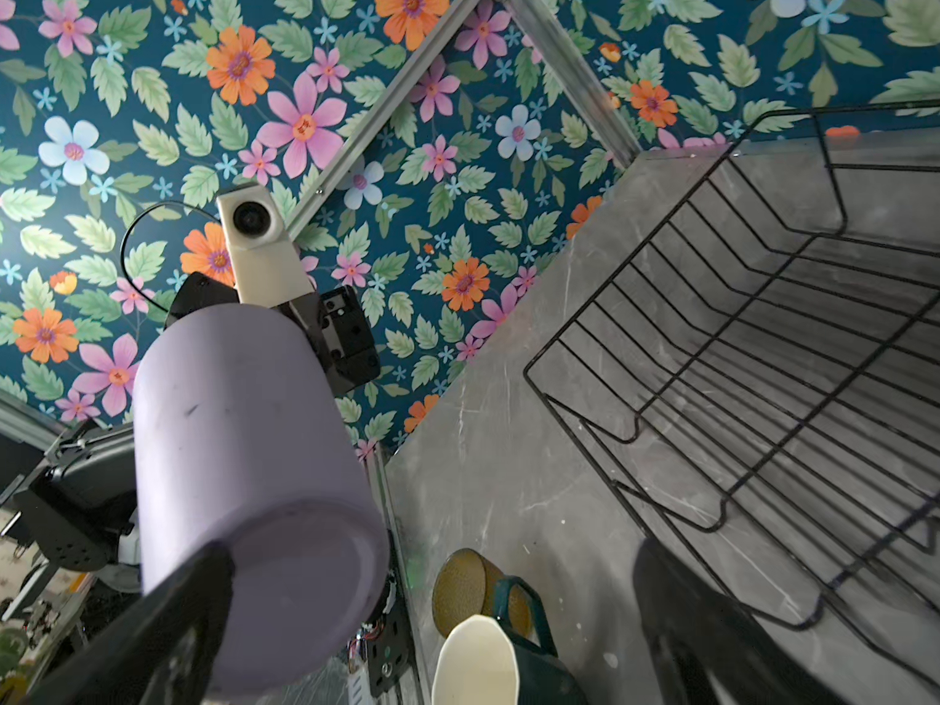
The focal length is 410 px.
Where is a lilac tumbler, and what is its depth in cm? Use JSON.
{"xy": [250, 472], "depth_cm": 10.8}
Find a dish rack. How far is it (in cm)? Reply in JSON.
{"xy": [771, 406], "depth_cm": 35.8}
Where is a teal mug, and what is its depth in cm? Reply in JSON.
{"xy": [492, 667], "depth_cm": 33.1}
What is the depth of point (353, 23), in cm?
65.2
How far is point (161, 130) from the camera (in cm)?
63.9
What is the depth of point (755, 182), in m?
0.51
